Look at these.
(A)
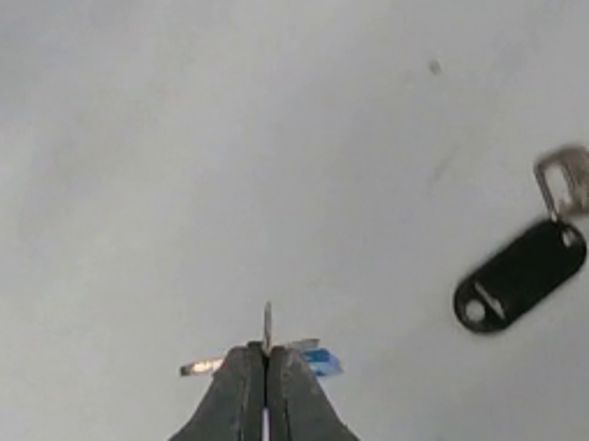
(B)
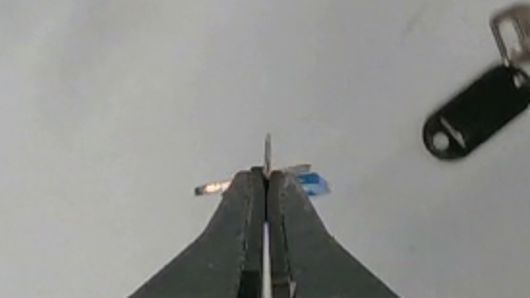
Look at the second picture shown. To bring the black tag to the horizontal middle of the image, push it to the left.
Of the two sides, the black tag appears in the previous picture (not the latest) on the right.
